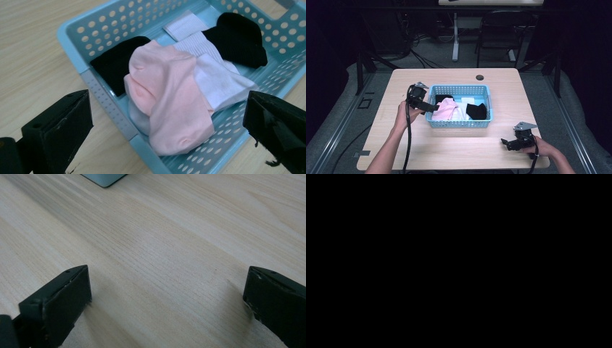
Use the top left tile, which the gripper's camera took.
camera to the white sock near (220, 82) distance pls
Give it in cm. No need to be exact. 22 cm
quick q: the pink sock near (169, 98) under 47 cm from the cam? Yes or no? yes
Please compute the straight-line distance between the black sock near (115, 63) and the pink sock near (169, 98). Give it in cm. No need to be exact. 10 cm
